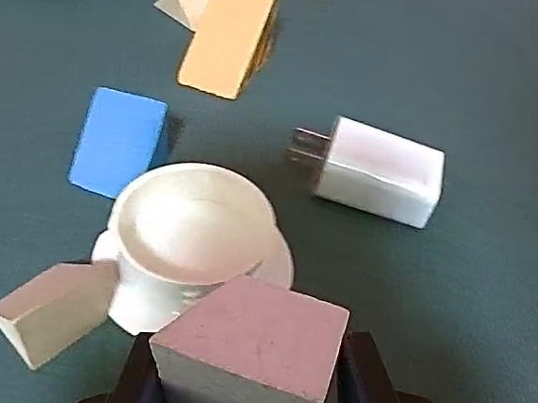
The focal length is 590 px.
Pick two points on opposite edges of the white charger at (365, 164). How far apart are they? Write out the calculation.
Physical size ≈ 3.1 cm
Endpoints: (353, 206), (377, 129)
Apparent size = √((377 − 353)² + (206 − 129)²) = 81 px
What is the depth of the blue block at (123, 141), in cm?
21.7
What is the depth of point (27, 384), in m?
0.156
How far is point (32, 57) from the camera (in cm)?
27.2
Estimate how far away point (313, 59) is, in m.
0.292
